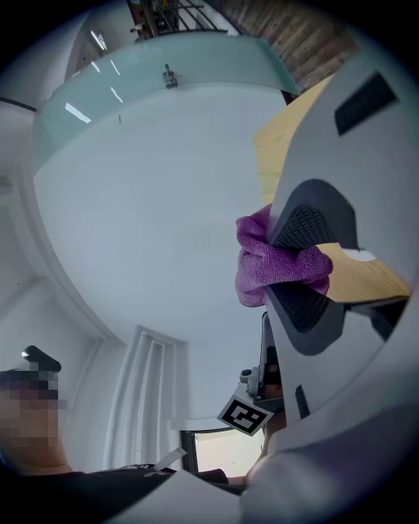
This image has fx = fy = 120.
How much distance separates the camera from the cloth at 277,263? about 93 mm
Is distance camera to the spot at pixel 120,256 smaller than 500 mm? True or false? false
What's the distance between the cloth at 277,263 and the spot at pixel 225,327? about 1569 mm
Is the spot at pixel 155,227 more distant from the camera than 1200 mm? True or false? false
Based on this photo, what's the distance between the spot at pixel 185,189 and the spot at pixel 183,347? about 1774 mm
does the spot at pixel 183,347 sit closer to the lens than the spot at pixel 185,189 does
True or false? false
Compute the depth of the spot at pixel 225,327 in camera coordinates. about 1428 mm
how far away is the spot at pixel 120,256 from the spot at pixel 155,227 about 386 mm
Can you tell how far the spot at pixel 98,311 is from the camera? about 1109 mm
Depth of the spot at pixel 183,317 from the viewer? about 1254 mm
